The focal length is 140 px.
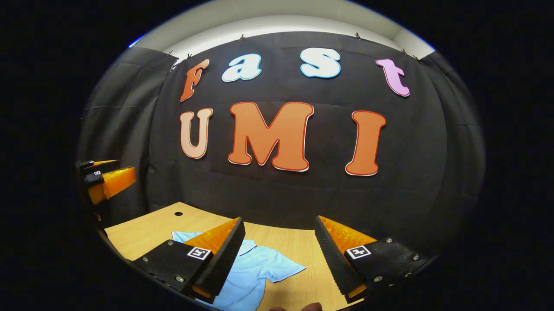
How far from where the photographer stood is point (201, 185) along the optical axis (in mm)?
653

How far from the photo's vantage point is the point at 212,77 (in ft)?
1.88

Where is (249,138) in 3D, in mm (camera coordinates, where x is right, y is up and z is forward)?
(-115, 96, 561)

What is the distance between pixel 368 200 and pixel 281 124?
0.56 metres

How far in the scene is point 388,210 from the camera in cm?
49.9

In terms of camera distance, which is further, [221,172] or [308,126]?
[221,172]

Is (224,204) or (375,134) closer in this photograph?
(375,134)

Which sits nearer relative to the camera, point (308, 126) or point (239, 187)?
point (308, 126)

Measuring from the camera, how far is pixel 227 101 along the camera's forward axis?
0.57 meters

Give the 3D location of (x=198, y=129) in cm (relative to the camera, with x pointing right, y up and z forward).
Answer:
(-40.5, 17.0, 60.9)

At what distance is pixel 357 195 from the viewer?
526mm

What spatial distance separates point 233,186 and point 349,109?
2.125 feet

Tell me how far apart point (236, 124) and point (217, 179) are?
31.7cm

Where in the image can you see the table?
[143,233]

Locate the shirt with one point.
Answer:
[253, 276]

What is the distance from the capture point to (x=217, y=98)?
1.899ft

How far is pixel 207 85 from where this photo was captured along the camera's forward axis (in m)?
0.58

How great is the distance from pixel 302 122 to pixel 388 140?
40.1 centimetres

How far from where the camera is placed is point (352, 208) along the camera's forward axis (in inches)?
21.43
